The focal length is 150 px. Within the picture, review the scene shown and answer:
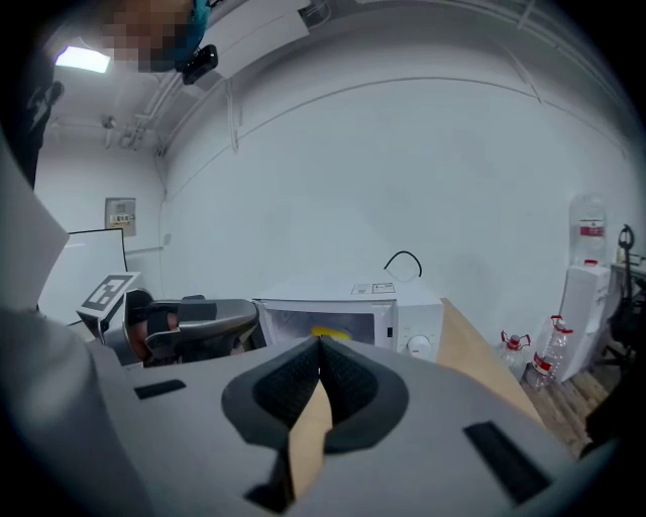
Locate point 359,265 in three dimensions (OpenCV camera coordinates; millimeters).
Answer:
(192, 32, 785)

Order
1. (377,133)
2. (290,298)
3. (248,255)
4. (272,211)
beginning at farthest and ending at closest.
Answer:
(248,255) > (272,211) > (377,133) > (290,298)

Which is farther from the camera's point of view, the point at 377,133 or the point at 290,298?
the point at 377,133

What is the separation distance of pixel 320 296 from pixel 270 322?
0.169m

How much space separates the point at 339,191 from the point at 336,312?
66.6cm

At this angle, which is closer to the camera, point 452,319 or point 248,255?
point 452,319

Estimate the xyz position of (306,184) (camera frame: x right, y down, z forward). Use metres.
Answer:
(-0.097, -0.428, 0.819)

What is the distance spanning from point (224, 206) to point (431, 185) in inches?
54.62

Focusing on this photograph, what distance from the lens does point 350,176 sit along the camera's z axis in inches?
28.91

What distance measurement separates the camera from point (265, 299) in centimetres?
35.2

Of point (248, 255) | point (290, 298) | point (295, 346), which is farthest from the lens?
point (248, 255)

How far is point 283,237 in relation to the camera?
2.993 ft

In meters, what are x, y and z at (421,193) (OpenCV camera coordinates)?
(0.477, -0.319, 0.634)

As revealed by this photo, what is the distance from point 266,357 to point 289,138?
112.4 cm

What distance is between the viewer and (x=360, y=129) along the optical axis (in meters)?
0.676

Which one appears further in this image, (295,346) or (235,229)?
(235,229)

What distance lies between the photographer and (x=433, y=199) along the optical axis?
618 mm

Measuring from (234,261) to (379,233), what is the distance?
1.034m

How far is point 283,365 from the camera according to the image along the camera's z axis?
0.224 feet

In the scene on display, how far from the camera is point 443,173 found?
57.8cm

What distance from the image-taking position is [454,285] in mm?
630

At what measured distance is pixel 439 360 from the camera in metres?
0.308

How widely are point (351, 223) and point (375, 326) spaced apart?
1.944 feet
